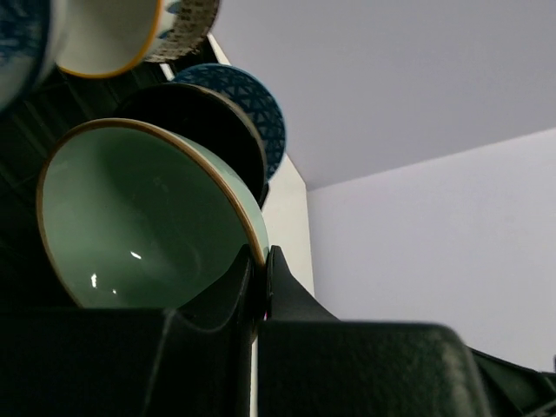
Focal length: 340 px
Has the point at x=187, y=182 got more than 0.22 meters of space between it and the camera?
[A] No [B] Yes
A
